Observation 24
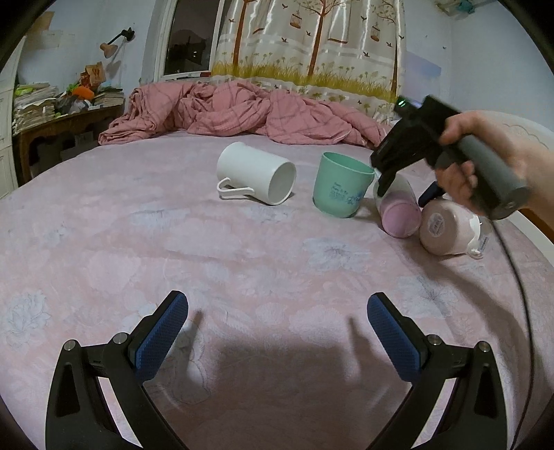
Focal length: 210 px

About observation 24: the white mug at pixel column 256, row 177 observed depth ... 34.5 cm
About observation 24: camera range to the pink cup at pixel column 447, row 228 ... 24.4 cm
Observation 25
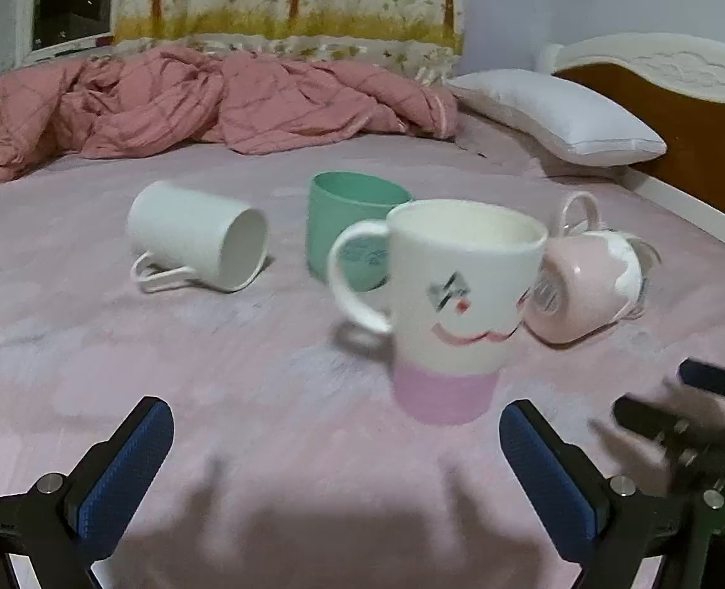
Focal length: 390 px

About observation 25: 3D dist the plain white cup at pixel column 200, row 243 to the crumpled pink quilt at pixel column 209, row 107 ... 88.3 cm
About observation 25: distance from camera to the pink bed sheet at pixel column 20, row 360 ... 21.5 cm
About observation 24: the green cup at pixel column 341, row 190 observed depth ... 35.0 cm
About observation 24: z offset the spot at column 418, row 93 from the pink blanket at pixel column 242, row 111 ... 19.4 cm
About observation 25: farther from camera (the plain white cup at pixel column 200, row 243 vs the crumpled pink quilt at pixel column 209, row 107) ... The crumpled pink quilt
